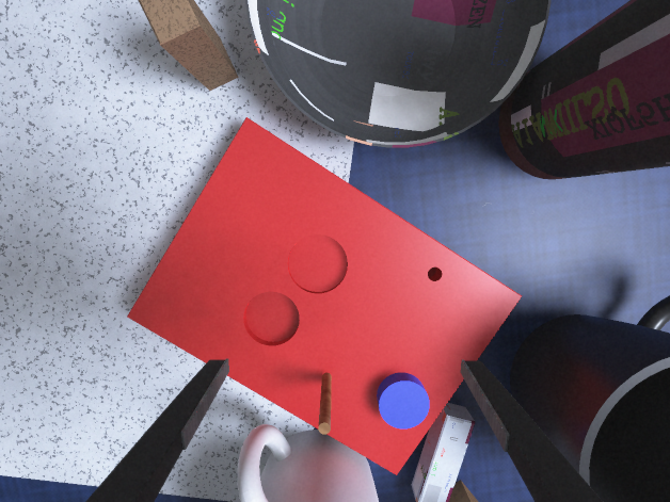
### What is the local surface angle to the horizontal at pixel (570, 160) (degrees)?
Around 90°

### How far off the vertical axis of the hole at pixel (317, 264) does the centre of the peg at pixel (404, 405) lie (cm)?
Around 8.8 cm

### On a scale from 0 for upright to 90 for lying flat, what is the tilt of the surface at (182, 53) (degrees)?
Around 0°

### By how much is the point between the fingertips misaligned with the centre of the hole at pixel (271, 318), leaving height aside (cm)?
Around 3.9 cm

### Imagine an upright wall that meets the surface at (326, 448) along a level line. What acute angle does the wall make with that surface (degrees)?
Around 5°

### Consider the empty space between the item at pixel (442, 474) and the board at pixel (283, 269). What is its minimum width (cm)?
Around 0.4 cm

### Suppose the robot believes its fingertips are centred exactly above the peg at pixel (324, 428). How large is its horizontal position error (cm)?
Around 4.2 cm

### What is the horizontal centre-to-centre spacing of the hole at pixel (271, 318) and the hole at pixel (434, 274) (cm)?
Around 9.2 cm

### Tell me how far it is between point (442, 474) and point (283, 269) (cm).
Around 15.1 cm

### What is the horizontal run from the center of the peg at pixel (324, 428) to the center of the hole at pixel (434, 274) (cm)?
Around 8.3 cm

